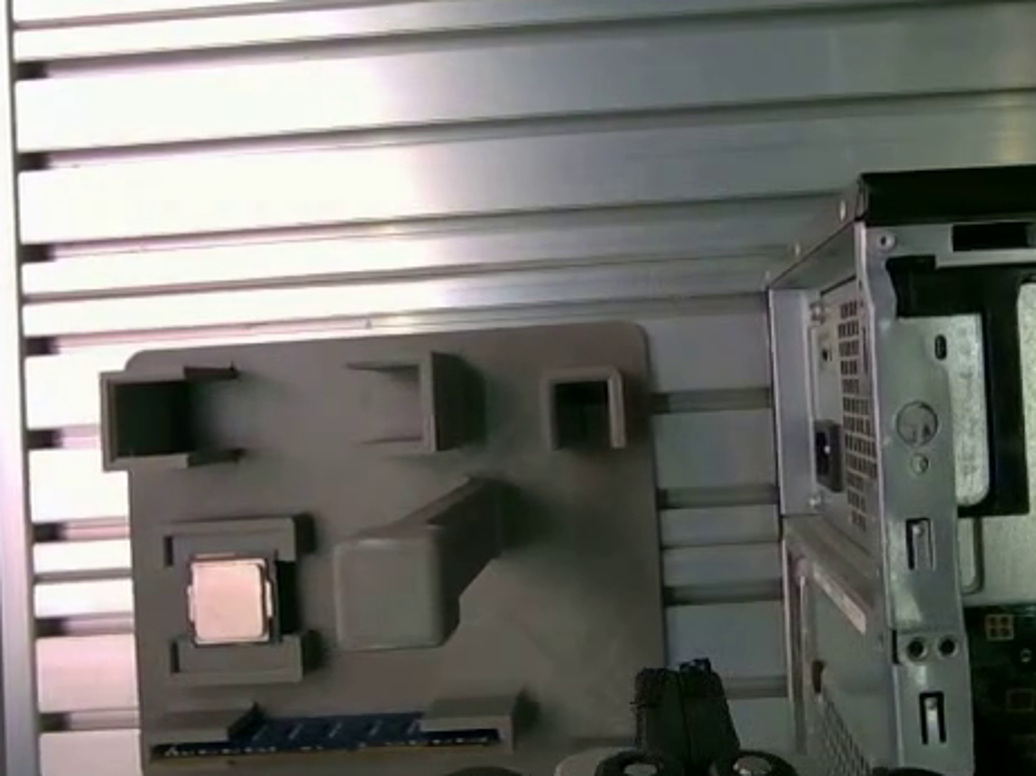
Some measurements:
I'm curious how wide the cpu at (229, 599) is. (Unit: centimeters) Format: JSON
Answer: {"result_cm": 3.4}
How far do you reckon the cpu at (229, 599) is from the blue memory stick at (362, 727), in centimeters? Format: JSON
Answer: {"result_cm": 7.3}
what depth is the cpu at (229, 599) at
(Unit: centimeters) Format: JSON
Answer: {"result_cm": 35.2}
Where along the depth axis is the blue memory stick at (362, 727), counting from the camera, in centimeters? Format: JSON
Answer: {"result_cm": 35.0}
